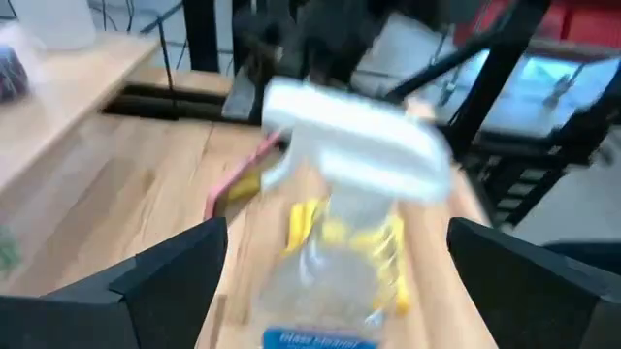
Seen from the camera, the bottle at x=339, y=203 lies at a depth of 0.169 m.
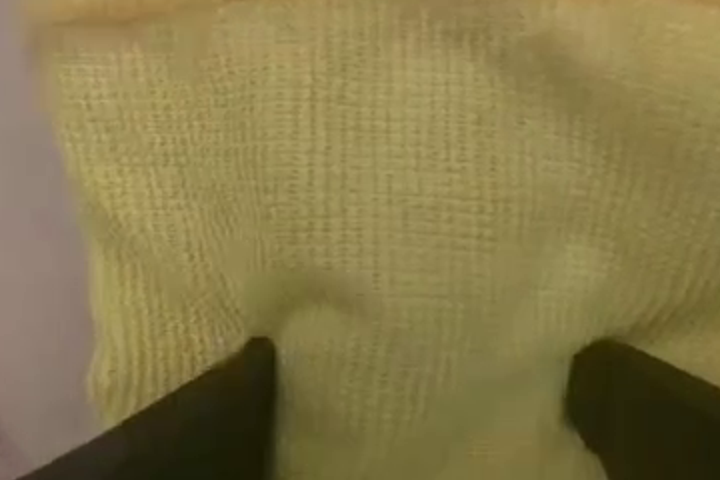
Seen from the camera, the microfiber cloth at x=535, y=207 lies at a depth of 0.089 m.
